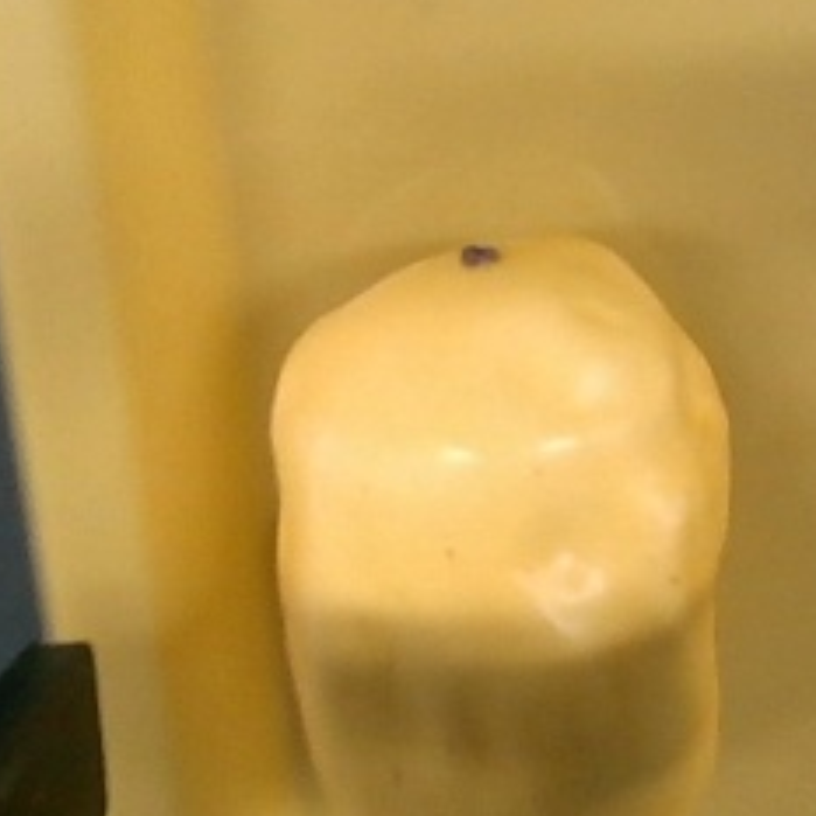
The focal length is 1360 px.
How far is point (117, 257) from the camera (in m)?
0.177
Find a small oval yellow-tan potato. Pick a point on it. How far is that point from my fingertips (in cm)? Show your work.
Where the fingertips would meet: pixel (500, 728), depth ≈ 16.4 cm
Small oval yellow-tan potato: pixel (499, 429), depth ≈ 16.1 cm
Forward = object depth - fingertip depth = 16.1 - 16.4 = -0.3 cm
Right of the fingertips ≈ 0.0 cm
Down from the fingertips ≈ -3.7 cm
Distance = sqrt(forward^2 + right^2 + down^2) = sqrt((-0.3)^2 + 0.0^2 + (-3.7)^2) = 3.7 cm
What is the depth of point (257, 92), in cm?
19.0
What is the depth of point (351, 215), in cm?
19.5
